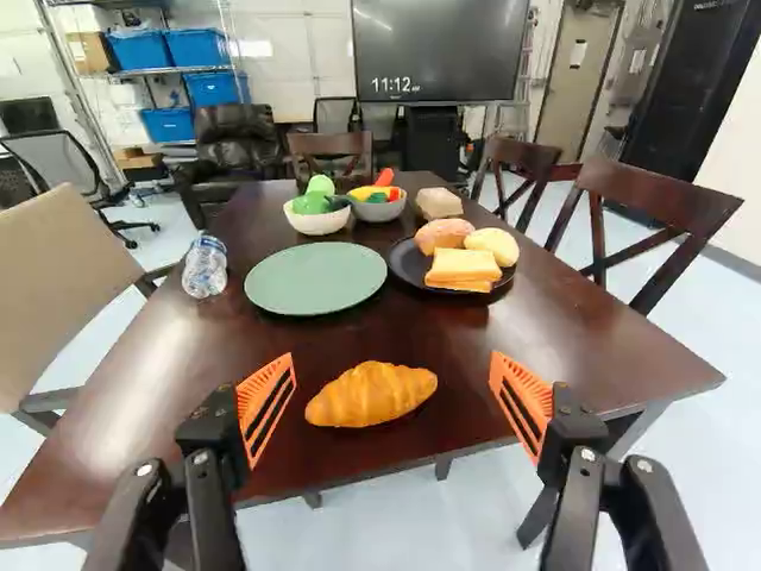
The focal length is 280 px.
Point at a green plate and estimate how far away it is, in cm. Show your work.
Position in the image: (316, 280)
Endpoints: (243, 285), (387, 272)
Apparent span = √((387 - 243)² + (285 - 272)²) = 145 px
Physical span ≈ 25.3 cm
Depth = focal length · physical span / apparent span = 280 · 25.3 / 145 = 48.9 cm
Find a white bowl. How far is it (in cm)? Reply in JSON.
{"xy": [316, 223], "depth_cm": 66.9}
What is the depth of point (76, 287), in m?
0.641
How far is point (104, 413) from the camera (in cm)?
30.6
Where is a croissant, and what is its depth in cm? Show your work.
Position in the image: (371, 395)
Endpoints: (316, 394), (432, 394)
Apparent span = 432 - 316 = 116 px
Physical span ≈ 12.4 cm
Depth = focal length · physical span / apparent span = 280 · 12.4 / 116 = 29.9 cm
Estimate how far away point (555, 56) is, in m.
3.817
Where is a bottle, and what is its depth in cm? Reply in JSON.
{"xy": [205, 268], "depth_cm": 48.0}
